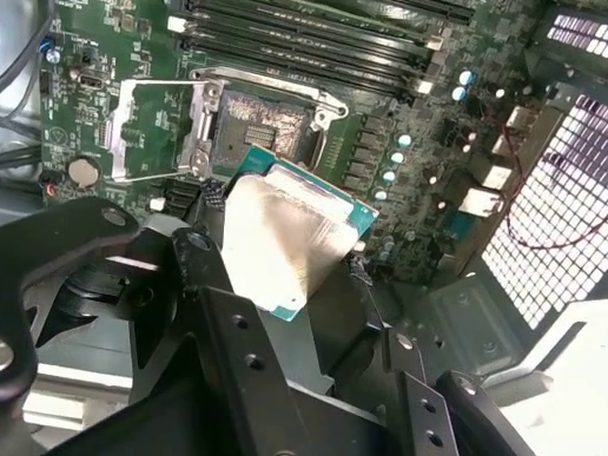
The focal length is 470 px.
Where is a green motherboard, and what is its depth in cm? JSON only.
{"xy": [414, 68], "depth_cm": 27.7}
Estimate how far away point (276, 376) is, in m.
0.078
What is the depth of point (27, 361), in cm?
6.3
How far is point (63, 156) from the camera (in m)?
0.320
